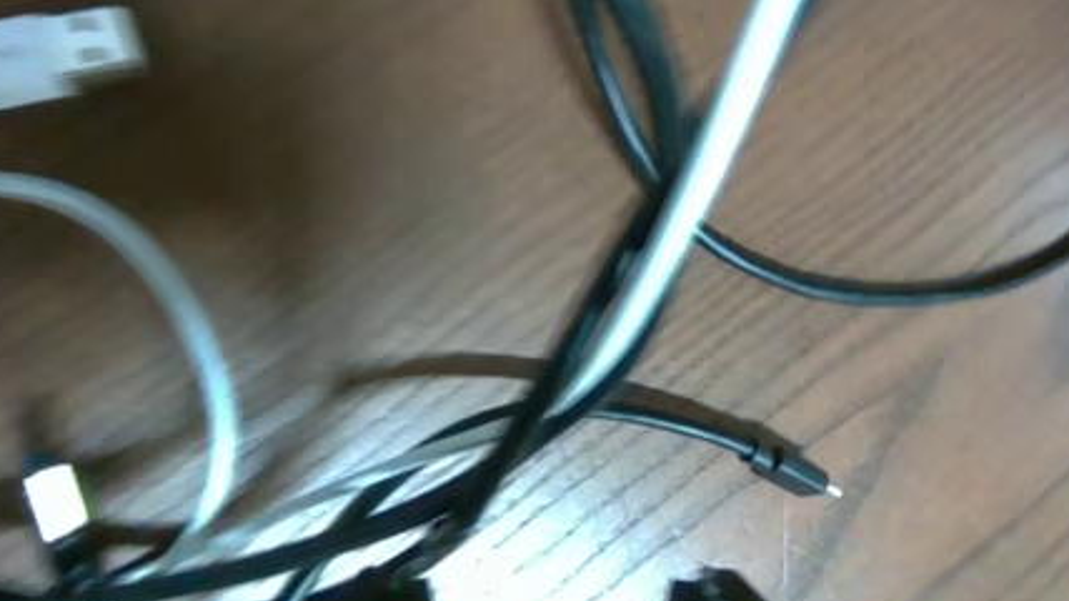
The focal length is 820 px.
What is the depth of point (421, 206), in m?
0.17
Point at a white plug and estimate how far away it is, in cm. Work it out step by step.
Location: (28, 56)
Edge pixels: (38, 17), (53, 98)
Apparent size = √((53 - 38)² + (98 - 17)²) = 82 px
Real size ≈ 1.4 cm
Distance = focal length × real size / apparent size = 820 × 1.4 / 82 = 14.0 cm
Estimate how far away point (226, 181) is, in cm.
15.4
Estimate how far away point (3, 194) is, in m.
0.14
